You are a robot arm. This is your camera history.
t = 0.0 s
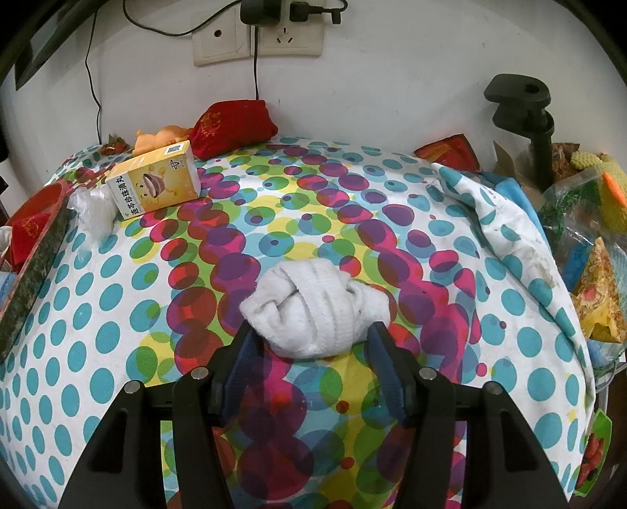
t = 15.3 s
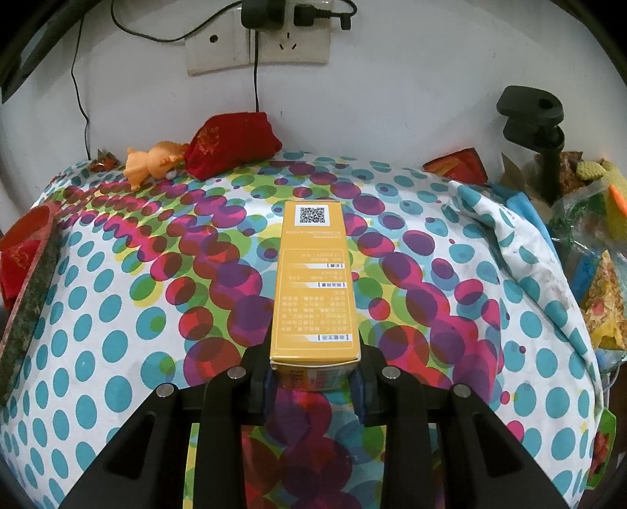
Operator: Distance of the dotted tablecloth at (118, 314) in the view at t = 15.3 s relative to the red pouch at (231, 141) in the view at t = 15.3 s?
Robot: They're about 19.1 cm apart.
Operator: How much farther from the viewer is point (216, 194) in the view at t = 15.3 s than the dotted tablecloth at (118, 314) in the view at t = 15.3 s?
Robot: I'd say 8.5 cm.
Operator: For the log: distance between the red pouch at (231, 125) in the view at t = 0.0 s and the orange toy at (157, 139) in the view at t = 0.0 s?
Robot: It's about 10.0 cm.
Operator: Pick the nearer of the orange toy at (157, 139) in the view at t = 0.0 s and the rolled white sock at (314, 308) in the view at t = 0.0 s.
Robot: The rolled white sock, by the look of it.
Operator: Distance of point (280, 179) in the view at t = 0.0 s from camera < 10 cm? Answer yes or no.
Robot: no
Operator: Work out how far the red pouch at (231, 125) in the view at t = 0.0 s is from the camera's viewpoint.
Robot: About 22.7 cm from the camera.
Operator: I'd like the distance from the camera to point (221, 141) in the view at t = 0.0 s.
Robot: It's 23.2 cm away.
